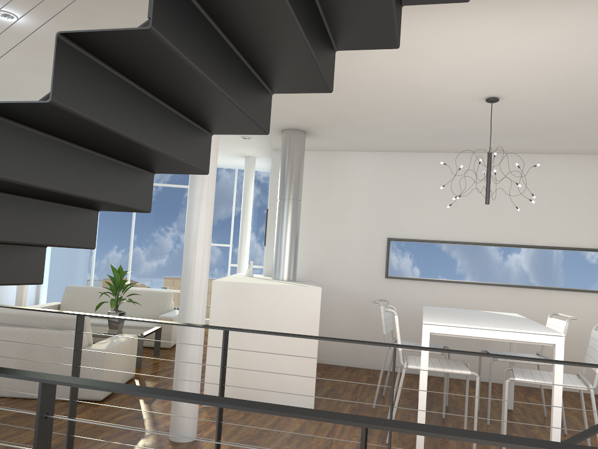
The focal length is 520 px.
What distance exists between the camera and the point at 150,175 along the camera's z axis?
213 centimetres

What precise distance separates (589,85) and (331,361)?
3.37 m

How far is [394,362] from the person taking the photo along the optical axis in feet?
6.38

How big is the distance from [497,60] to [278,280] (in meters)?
2.36

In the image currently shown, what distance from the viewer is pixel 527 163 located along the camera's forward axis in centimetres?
497

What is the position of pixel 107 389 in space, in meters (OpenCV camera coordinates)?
(-0.39, 0.31, 1.06)

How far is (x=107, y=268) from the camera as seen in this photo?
310 inches

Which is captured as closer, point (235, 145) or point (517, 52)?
point (517, 52)

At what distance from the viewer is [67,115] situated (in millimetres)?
1320

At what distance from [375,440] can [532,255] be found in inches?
112

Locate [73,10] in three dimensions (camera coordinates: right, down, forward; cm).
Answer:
(-134, -135, 308)

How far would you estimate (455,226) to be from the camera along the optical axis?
508 centimetres

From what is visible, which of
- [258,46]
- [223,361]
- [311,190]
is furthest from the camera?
[311,190]

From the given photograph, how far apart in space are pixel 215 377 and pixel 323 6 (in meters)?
2.56

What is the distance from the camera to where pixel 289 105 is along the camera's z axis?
13.0ft

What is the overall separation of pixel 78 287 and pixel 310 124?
356cm

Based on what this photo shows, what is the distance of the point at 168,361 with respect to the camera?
16.0 ft

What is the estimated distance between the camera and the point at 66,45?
1.25 m

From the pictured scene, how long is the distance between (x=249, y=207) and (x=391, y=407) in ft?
17.2

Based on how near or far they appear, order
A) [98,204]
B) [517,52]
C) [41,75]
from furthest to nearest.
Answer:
1. [41,75]
2. [517,52]
3. [98,204]

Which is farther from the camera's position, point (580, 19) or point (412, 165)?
point (412, 165)

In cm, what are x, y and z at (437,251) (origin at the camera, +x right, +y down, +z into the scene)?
(139, 13, 519)
